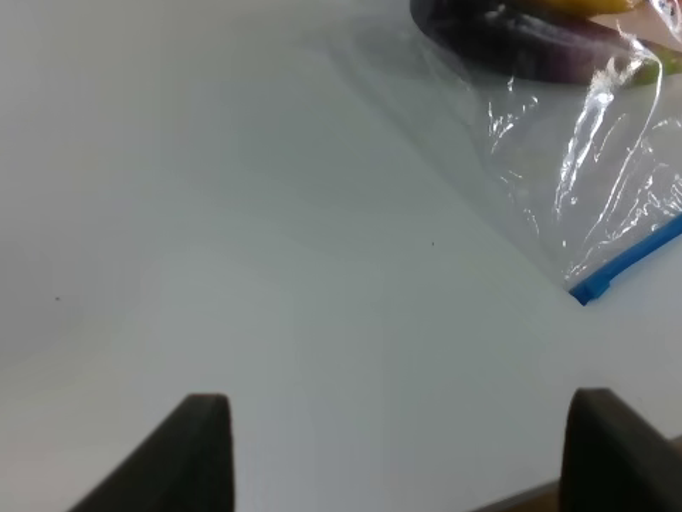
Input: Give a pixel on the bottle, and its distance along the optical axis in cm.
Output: There isn't a bottle in this view.
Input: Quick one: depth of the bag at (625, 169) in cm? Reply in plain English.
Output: The bag at (625, 169) sits about 48.5 centimeters away.
